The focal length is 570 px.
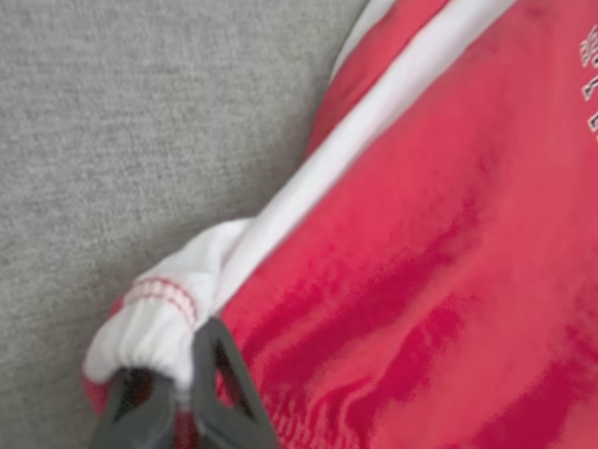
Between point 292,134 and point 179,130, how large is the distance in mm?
42

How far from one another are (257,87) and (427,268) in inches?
2.67

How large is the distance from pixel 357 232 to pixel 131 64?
2.72 inches

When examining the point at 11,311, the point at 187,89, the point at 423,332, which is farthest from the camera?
the point at 423,332

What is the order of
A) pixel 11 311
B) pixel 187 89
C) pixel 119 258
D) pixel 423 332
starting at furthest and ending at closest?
pixel 423 332
pixel 187 89
pixel 119 258
pixel 11 311

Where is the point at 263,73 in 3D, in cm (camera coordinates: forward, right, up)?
(16.2, -1.0, 4.1)

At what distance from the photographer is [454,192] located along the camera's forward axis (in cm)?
17.9

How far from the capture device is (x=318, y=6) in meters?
0.187

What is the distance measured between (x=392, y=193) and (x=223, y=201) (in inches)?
1.96

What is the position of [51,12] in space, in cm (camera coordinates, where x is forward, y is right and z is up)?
(11.4, -5.0, 4.4)

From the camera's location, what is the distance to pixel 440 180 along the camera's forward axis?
177 millimetres

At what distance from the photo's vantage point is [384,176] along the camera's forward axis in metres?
0.162

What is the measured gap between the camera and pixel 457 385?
0.543 feet

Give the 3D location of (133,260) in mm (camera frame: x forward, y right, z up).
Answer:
(116, -35, -7)

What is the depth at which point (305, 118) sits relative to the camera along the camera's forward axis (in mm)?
173

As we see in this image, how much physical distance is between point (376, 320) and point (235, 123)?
0.203 feet

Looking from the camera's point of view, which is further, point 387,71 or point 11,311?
point 387,71

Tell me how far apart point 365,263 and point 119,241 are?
2.61 inches

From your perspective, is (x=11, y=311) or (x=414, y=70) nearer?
(x=11, y=311)

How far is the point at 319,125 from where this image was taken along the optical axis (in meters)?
0.168

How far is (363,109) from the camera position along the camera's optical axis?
0.528 feet

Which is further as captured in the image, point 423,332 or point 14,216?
point 423,332

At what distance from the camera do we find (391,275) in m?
0.157
